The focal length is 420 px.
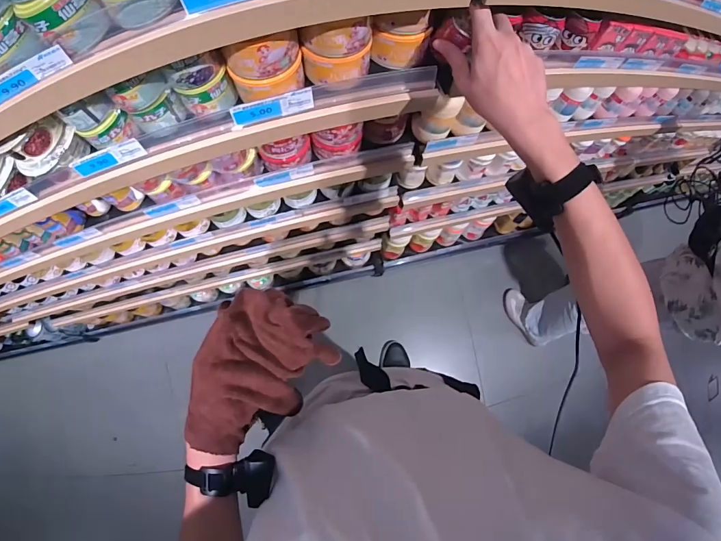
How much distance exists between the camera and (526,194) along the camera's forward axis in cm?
43.0

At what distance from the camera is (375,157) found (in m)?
0.673

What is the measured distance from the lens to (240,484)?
429 mm

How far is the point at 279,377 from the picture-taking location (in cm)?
48.2

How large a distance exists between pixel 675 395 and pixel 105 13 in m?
0.580

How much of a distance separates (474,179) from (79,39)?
82.4cm

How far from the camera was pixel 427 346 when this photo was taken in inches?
60.08

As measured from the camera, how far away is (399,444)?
1.186 feet

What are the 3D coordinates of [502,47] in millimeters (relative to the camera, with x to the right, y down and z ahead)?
(149, -220, 361)

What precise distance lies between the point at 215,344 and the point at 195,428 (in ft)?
0.324

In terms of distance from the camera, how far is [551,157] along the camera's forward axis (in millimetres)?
371

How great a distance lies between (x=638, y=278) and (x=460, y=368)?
1226 millimetres

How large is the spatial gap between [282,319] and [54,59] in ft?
1.214

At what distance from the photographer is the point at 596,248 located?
36.3 centimetres

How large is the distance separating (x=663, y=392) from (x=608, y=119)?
2.026ft

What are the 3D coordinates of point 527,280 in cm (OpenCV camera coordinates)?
(61.3, 2.9, 145.5)

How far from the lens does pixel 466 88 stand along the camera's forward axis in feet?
1.310

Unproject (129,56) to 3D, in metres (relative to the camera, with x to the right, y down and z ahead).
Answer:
(-0.186, -0.186, 0.282)
